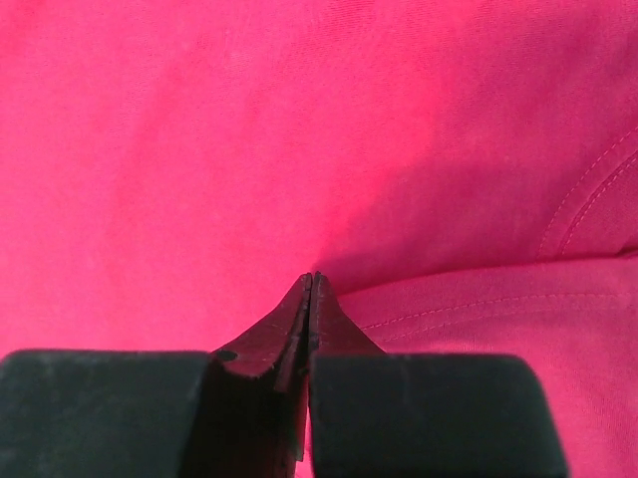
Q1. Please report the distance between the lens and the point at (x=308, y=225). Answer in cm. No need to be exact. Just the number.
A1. 15

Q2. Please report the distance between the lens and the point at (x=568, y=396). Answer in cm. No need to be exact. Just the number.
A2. 16

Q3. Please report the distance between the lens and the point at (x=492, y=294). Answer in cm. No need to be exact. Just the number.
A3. 15

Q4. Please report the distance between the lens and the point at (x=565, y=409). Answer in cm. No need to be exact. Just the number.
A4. 16

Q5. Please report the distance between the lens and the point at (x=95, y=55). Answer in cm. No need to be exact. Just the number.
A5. 14

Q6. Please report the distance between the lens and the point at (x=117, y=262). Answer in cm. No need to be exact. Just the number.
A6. 16

